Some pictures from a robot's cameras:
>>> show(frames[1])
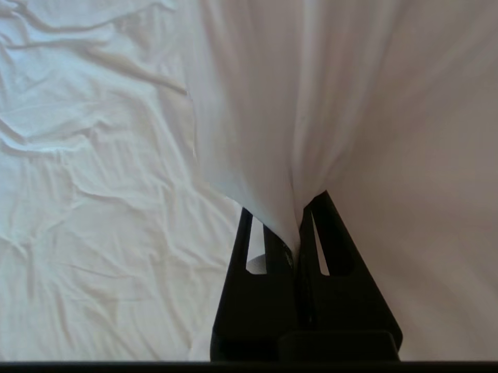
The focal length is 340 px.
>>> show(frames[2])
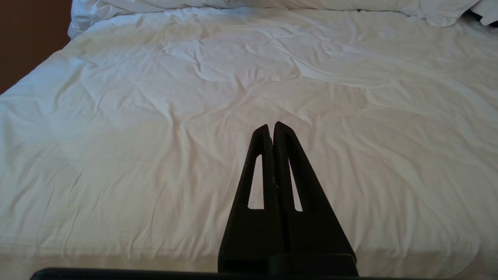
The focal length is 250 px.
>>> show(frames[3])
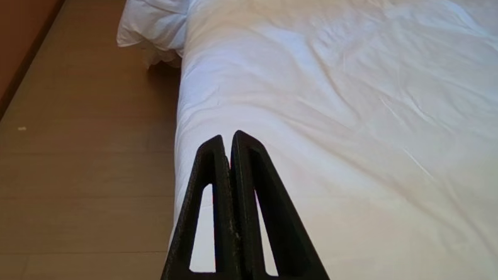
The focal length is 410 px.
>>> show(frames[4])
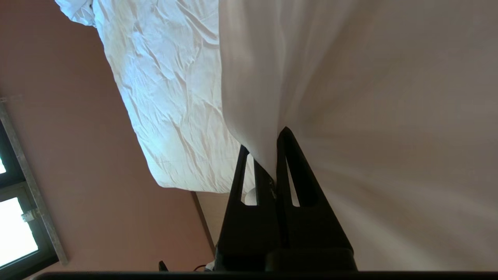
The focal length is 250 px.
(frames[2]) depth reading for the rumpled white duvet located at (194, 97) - 64 cm
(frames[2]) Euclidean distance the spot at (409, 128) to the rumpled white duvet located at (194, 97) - 50 cm
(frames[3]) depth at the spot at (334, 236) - 45 cm
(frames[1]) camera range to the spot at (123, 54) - 53 cm
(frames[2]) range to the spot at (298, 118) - 57 cm
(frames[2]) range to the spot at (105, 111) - 60 cm
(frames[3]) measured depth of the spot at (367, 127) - 59 cm
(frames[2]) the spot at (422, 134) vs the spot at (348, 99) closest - the spot at (422, 134)
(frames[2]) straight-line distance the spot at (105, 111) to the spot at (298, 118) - 46 cm
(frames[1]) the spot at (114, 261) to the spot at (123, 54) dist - 33 cm
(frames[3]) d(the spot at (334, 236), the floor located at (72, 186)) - 104 cm
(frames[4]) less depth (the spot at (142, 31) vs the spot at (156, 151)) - the spot at (142, 31)
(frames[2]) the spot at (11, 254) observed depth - 40 cm
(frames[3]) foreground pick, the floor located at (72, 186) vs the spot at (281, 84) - the spot at (281, 84)
